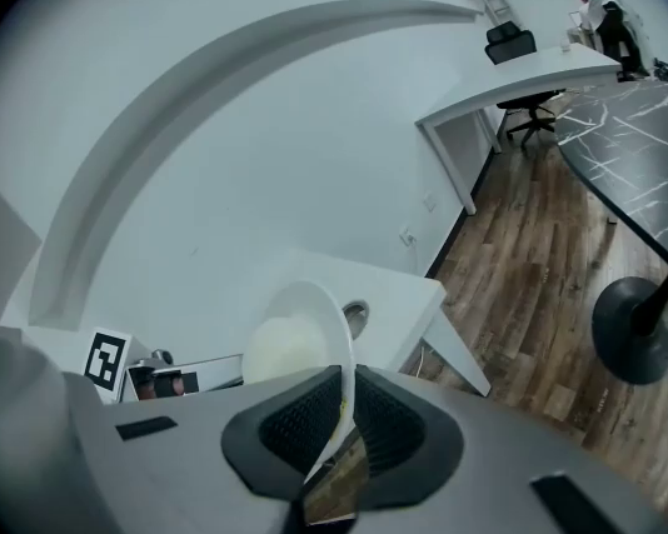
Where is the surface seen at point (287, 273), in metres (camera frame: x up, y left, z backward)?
(-0.021, 0.157, -0.629)

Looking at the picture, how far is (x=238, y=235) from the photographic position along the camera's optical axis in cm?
62.2

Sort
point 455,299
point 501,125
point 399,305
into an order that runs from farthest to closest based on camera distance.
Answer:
point 501,125
point 455,299
point 399,305

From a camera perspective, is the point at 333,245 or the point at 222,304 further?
the point at 333,245

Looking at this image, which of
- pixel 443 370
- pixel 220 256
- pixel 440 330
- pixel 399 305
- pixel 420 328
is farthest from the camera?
pixel 443 370

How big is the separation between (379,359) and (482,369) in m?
0.774

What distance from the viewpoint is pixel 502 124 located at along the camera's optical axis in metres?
1.367

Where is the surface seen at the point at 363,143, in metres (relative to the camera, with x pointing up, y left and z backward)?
(0.557, -0.124, -0.757)

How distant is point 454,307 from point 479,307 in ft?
0.431

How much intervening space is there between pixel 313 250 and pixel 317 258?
0.231 m

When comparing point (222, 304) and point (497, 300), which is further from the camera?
point (497, 300)

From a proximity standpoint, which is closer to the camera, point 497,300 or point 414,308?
point 414,308

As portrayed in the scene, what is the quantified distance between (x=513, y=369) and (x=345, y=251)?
0.855m

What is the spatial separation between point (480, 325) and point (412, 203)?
2.308 ft

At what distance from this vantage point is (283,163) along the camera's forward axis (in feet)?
2.108

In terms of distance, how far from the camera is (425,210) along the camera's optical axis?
0.975 meters

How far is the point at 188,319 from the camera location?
0.582 m

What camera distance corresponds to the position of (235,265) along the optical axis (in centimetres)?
63.3

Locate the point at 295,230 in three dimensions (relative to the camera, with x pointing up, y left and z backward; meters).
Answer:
(0.136, 0.144, -0.704)

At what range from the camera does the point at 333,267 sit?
409mm

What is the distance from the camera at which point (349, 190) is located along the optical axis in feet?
2.520

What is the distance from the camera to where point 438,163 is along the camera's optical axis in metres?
0.973

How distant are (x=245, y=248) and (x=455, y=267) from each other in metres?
1.108
